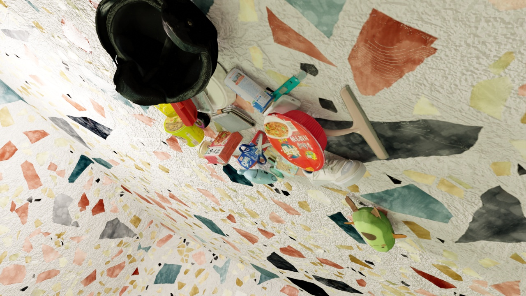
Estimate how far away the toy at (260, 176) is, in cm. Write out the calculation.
Endpoints: (238, 173), (277, 177)
True size ~ 14.2 cm
Size in the image = sqrt((277 - 238)**2 + (177 - 173)**2) = 39 px
Focal length ~ 380 px
Depth = focal length * true size / size in the image = 380 * 14.2 / 39 = 138.4 cm
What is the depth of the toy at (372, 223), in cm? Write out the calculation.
Endpoints: (345, 198), (394, 244)
True size ~ 21.9 cm
Size in the image = sqrt((394 - 345)**2 + (244 - 198)**2) = 67 px
Depth = focal length * true size / size in the image = 380 * 21.9 / 67 = 124.2 cm
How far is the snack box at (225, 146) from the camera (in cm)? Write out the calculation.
Endpoints: (234, 132), (213, 163)
True size ~ 13.1 cm
Size in the image = sqrt((234 - 213)**2 + (163 - 132)**2) = 37 px
Depth = focal length * true size / size in the image = 380 * 13.1 / 37 = 134.5 cm
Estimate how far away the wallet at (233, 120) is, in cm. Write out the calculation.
Endpoints: (211, 115), (255, 124)
True size ~ 14.1 cm
Size in the image = sqrt((255 - 211)**2 + (124 - 115)**2) = 45 px
Depth = focal length * true size / size in the image = 380 * 14.1 / 45 = 119.1 cm
